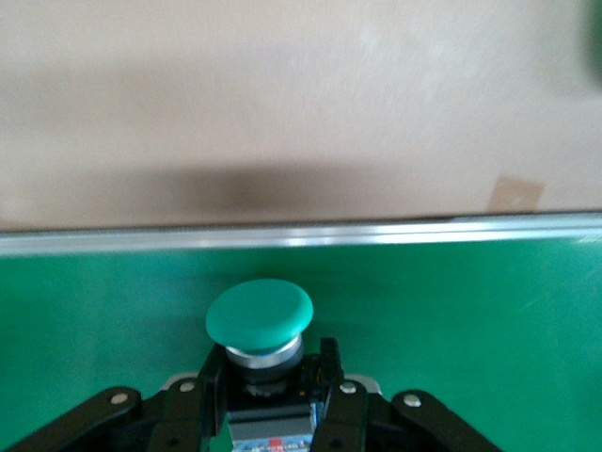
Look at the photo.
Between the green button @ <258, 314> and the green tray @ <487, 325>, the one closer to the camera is the green button.
